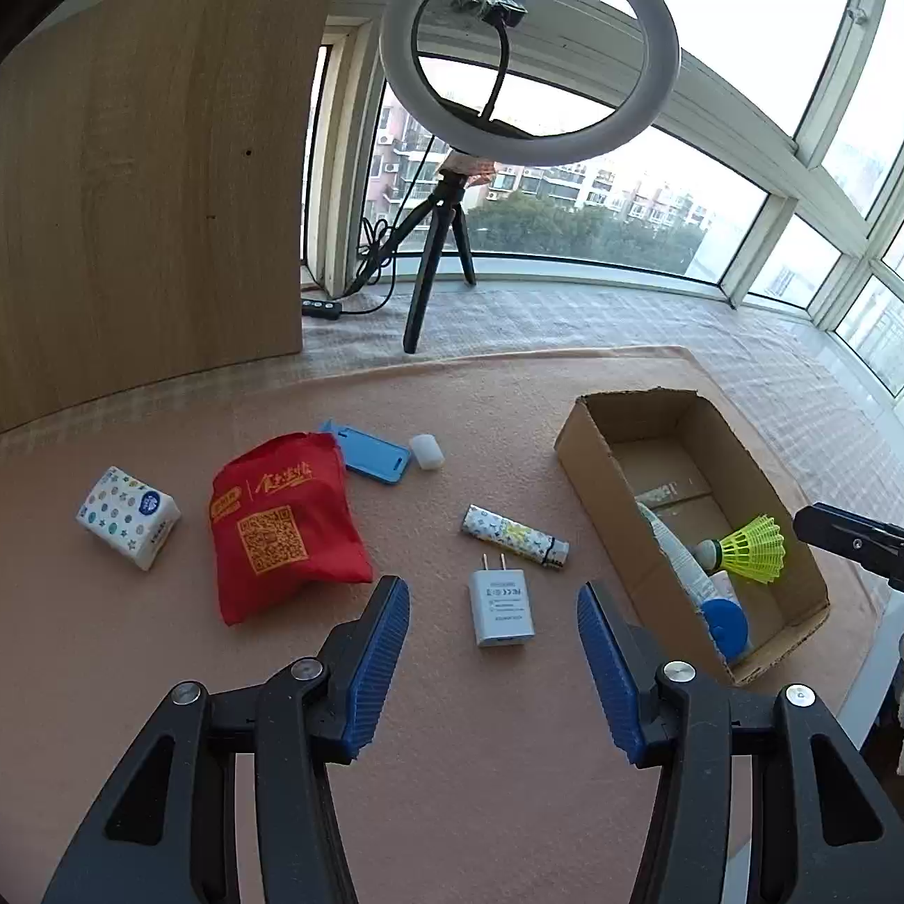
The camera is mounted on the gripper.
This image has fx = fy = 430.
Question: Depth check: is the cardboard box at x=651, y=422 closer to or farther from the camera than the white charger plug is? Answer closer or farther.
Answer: farther

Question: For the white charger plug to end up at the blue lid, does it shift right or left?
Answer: right

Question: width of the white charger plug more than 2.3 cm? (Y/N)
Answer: Y.

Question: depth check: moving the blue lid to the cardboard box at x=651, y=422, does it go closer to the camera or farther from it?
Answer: farther

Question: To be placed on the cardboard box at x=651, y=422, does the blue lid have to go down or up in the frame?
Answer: up

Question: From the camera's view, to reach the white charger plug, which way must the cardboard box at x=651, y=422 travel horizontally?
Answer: left

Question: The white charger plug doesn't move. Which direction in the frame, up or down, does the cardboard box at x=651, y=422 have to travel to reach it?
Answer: down

